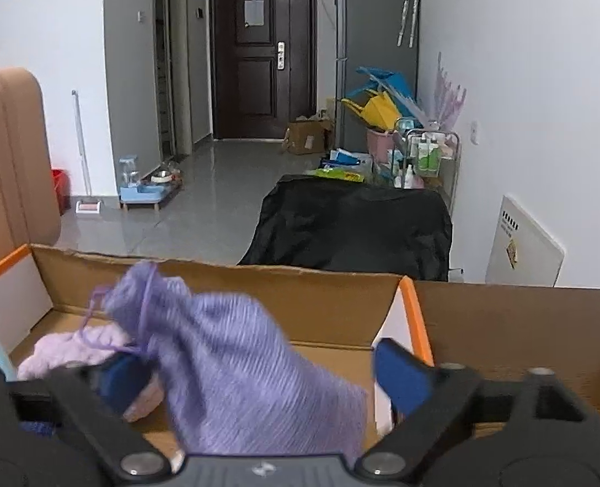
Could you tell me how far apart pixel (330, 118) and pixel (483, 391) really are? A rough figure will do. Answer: 4.2 meters.
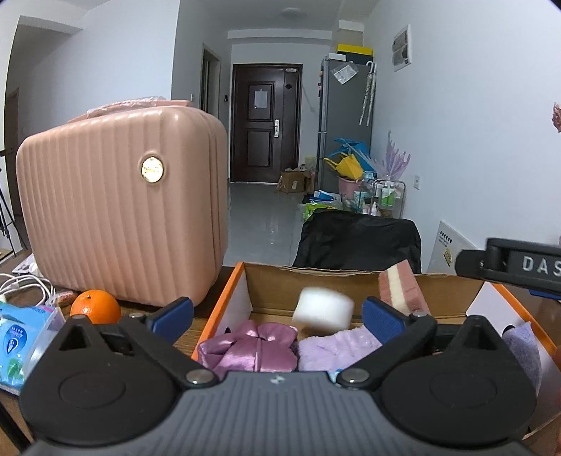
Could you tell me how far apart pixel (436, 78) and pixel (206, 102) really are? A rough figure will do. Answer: 3.0 meters.
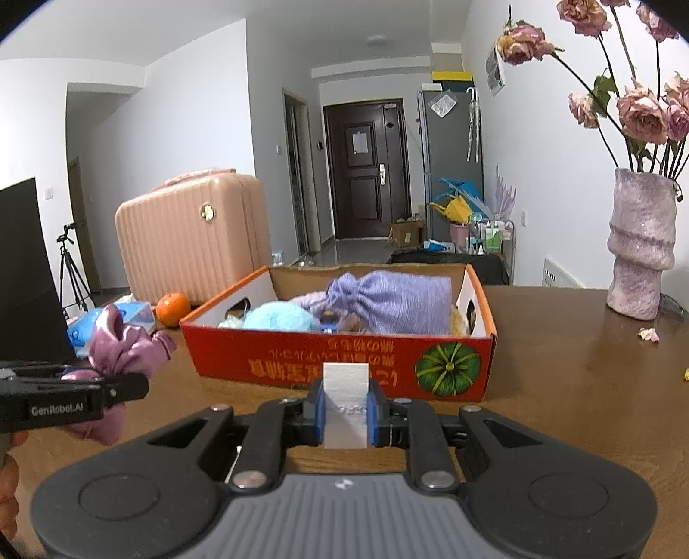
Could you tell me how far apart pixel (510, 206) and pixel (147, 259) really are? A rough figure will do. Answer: 2.0 meters.
